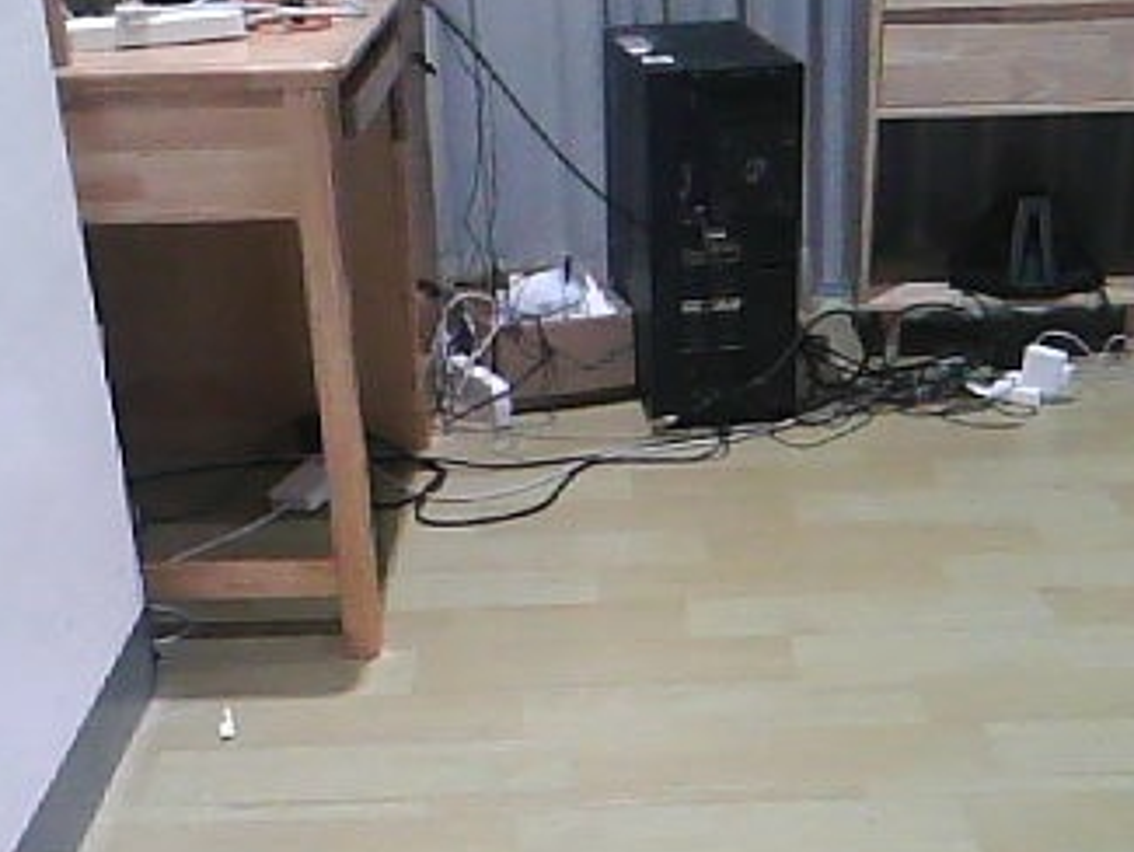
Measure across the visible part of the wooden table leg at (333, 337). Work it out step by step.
True size ~ 70.1 cm
Endpoints: (311, 95), (362, 655)
Apparent size = sqrt((362 - 311)**2 + (655 - 95)**2) = 562 px
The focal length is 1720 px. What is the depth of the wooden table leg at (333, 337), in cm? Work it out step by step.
Depth = focal length * true size / apparent size = 1720 * 70.1 / 562 = 214.5 cm
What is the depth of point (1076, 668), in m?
2.179
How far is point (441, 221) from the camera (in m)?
3.326
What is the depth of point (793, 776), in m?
1.962
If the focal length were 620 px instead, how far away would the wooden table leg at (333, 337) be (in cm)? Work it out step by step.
Depth = focal length * true size / apparent size = 620 * 70.1 / 562 = 77.3 cm
